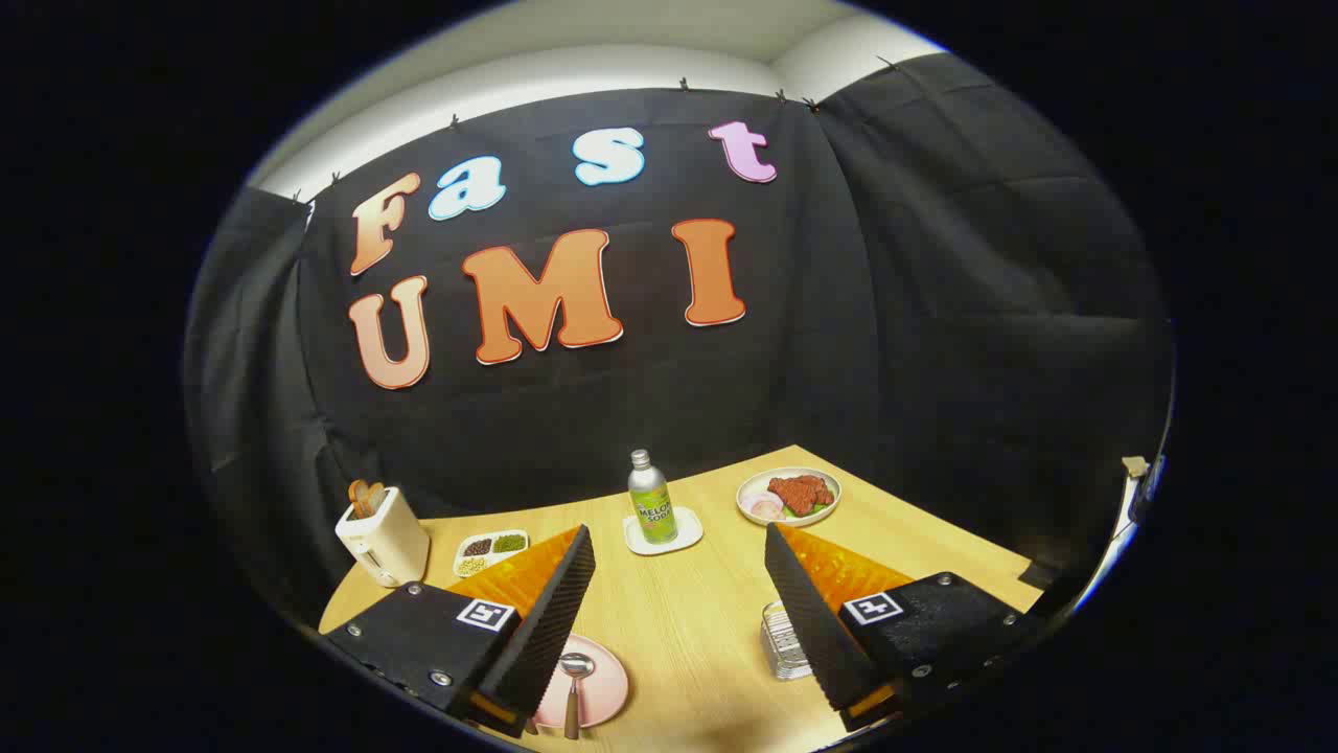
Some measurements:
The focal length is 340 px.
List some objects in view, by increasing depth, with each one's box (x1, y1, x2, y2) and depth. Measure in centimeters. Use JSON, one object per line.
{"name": "green bottle", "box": [628, 449, 677, 544], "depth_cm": 50.2}
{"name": "white divided tray", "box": [623, 505, 703, 555], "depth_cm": 56.3}
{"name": "red fried food", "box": [768, 475, 833, 517], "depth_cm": 56.5}
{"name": "blue letter", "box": [429, 156, 506, 221], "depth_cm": 64.8}
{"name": "blue letter", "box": [573, 128, 644, 186], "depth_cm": 71.9}
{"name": "orange letter", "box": [462, 229, 623, 365], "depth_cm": 75.1}
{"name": "orange letter", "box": [671, 219, 745, 326], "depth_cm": 83.4}

